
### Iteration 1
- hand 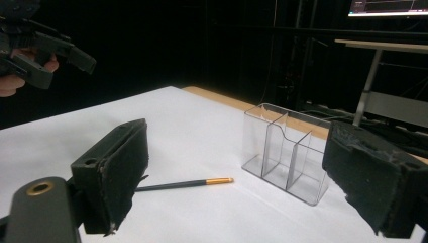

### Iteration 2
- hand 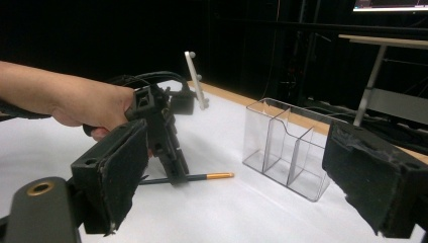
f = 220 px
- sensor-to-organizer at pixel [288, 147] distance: 29.7 cm
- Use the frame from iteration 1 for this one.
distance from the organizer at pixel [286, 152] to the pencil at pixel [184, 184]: 15.8 cm
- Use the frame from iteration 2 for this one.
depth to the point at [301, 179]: 30.0 cm
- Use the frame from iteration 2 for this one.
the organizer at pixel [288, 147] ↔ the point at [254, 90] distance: 147.0 cm
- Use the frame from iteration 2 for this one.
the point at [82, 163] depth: 6.3 cm
